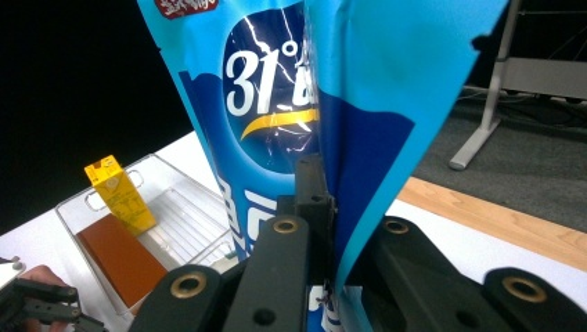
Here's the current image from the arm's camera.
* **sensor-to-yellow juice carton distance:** 40.3 centimeters
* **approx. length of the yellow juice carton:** 12.0 centimeters
